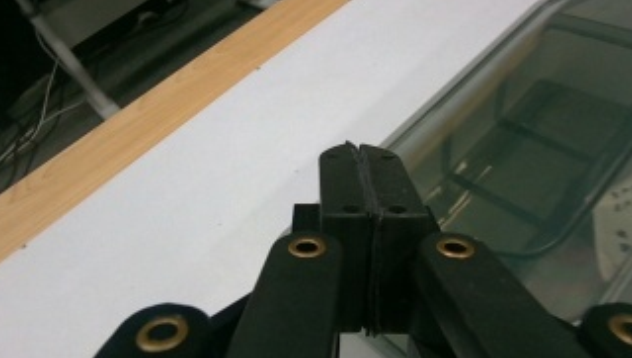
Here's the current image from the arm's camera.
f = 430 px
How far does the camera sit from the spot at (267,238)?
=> approx. 23.3 centimetres
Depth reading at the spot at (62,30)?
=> approx. 140.6 centimetres
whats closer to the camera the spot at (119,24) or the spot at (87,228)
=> the spot at (87,228)
